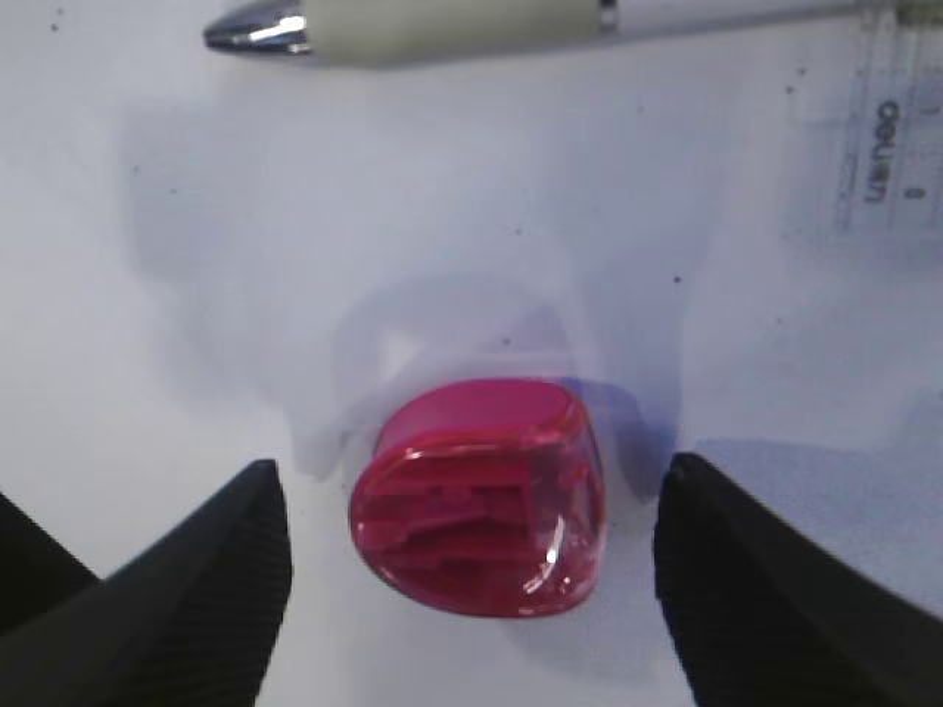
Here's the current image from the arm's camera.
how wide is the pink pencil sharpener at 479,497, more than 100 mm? nope
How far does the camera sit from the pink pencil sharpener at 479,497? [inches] About 4.4 in.
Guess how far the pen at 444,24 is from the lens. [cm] It's about 9.5 cm away.
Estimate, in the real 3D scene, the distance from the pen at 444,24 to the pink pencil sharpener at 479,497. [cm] ~6.9 cm
